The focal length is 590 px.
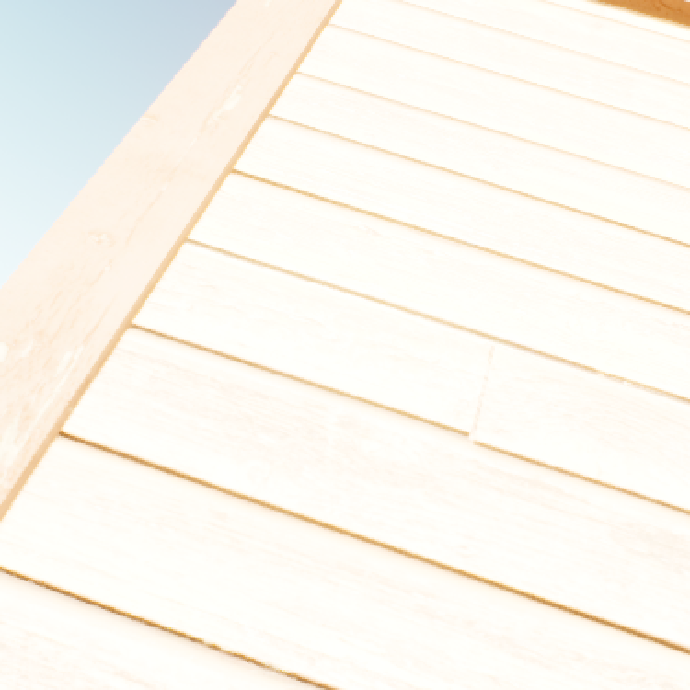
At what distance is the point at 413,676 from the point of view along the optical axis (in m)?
0.68

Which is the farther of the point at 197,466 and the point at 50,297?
the point at 50,297

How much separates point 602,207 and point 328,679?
2.84 feet

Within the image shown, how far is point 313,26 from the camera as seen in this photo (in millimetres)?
1191

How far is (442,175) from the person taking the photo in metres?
1.05

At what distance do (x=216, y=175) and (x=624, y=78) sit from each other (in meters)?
0.91

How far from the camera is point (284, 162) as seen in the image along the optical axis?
1.04 metres

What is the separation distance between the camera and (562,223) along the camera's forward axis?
1008 millimetres

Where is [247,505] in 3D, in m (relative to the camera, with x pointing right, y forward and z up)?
(-0.12, 0.76, -0.20)

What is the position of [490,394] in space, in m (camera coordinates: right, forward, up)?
(0.21, 0.85, -0.07)

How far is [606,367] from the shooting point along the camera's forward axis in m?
0.88

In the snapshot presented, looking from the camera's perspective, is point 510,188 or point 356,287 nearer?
point 356,287

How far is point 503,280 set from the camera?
945 mm

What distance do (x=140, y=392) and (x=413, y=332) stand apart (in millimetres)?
394

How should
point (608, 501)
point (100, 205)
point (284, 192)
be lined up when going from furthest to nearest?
point (284, 192) > point (100, 205) > point (608, 501)

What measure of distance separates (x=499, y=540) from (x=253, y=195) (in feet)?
2.17

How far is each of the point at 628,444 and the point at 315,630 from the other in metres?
0.49

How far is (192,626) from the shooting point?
0.70m

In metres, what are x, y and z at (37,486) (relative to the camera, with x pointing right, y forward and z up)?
(-0.37, 0.77, -0.17)

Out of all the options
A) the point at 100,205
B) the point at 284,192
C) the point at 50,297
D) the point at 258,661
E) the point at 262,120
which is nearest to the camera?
the point at 258,661

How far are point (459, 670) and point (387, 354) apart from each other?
1.34 feet

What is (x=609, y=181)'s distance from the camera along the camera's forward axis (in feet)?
3.49

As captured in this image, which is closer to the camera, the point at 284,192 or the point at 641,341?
the point at 641,341
